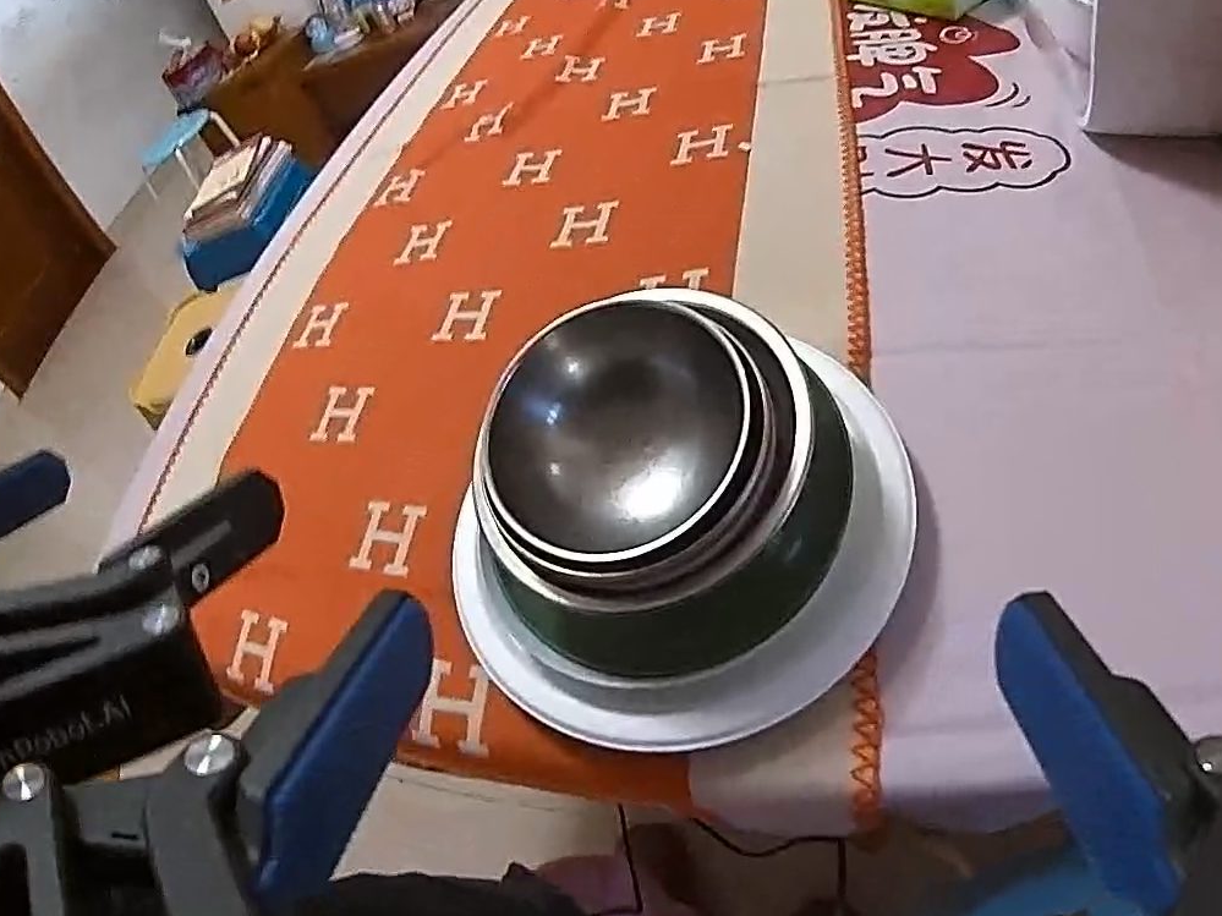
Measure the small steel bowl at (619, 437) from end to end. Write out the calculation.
Physical size ≈ 11.3 cm
Edges: (572, 568), (671, 305)
Size in the image = √((671 - 572)² + (568 - 305)²) = 281 px
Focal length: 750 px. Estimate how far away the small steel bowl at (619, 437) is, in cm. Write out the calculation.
Distance from the camera = focal length · physical size / size in the image = 750 · 11.3 / 281 = 30.2 cm
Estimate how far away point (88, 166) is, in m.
2.57
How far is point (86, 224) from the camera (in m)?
2.54
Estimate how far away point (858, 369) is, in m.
0.40
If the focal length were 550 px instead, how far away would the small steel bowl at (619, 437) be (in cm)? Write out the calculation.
Distance from the camera = focal length · physical size / size in the image = 550 · 11.3 / 281 = 22.1 cm
